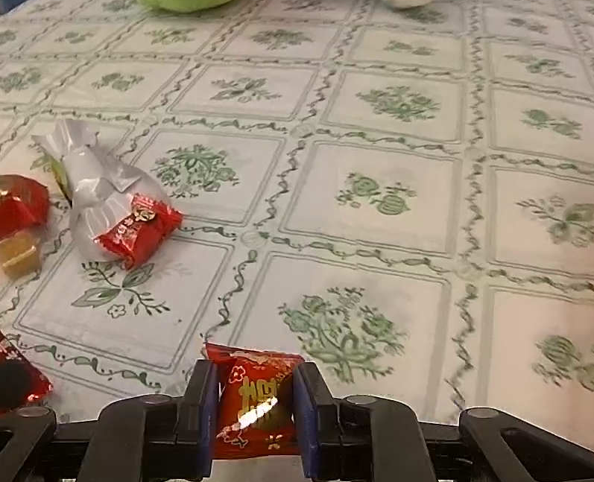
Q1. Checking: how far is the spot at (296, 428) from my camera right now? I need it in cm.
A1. about 11.8 cm

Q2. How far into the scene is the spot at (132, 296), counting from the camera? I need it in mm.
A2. about 242 mm

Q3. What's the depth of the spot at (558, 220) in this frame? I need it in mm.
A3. about 262 mm

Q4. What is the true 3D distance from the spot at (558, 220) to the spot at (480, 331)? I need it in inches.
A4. about 3.4 in

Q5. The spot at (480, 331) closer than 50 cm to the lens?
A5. yes

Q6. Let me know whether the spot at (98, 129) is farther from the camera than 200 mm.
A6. yes

